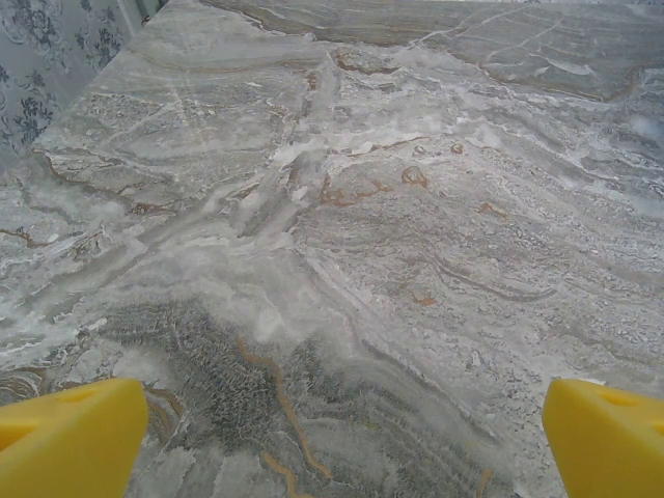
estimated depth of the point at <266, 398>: 5.9 in.
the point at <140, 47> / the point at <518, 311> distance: 13.3 in.
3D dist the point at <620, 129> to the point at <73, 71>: 16.2 in.
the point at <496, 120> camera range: 9.5 in.
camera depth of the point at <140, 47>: 12.7 in.
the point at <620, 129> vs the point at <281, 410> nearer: The point at <281, 410>.
